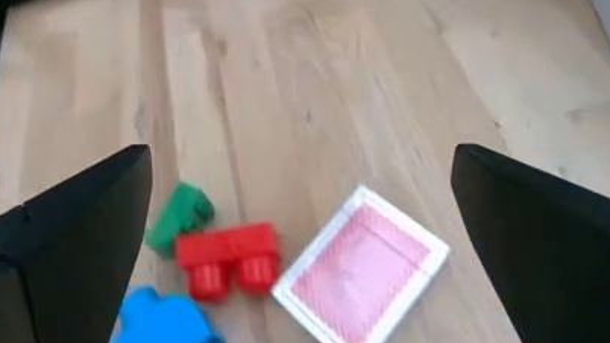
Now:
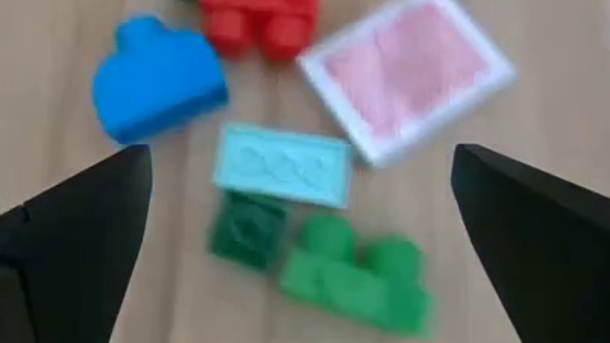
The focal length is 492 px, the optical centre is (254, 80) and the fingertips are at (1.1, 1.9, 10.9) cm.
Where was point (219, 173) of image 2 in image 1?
out of view
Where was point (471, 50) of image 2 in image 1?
[412, 240]
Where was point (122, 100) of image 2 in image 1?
out of view
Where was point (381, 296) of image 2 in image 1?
out of view
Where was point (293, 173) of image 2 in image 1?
out of view
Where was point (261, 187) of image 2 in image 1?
out of view
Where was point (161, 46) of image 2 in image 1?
[156, 313]
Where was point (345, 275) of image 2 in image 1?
out of view
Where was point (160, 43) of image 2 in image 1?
[155, 311]
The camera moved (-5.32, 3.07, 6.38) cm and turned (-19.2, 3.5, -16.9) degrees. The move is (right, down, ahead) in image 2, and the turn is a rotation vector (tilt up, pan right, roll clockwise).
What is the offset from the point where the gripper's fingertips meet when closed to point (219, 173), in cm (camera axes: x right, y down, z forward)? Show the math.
Match in image 1: out of view, so can't triangulate
Depth ≈ 24.3 cm
Right of the camera = (x - centre x) * depth / focal length = (219 - 254) * 24.3 / 492 = -1.7 cm
Down from the camera = (y - centre y) * depth / focal length = (173 - 80) * 24.3 / 492 = 4.6 cm
Offset = (right, down, depth) - fingertips = (-1.7, 4.6, 24.3) - (1.1, 1.9, 10.9) = (-2.8, 2.7, 13.4) cm
Between the fingers? no
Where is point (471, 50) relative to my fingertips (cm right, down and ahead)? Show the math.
Match in image 1: (412, 240)
Lens distortion: small
Corrected for the turn = (412, 240) rotated by (19.2, -3.5, 16.9) degrees = (345, 102)
Shift in x = 345 - 471 = -126 px
Pixels from centre = 345 - 254 = 91 px
Depth = (focal length * move right - pixels from centre * move ahead) / shift = (492 * (-5.32) - 91 * 6.38) / (-126) = (-2617.44 - 580.58) / (-126) = -3198.02 / (-126) = 25.4 cm
Right of the camera = (x - centre x) * depth / focal length = (471 - 254) * 25.4 / 492 = 11.2 cm
Down from the camera = (y - centre y) * depth / focal length = (50 - 80) * 25.4 / 492 = -1.5 cm
Offset = (right, down, depth) - fingertips = (11.2, -1.5, 25.4) - (1.1, 1.9, 10.9) = (10.1, -3.4, 14.5) cm
Between the fingers? no
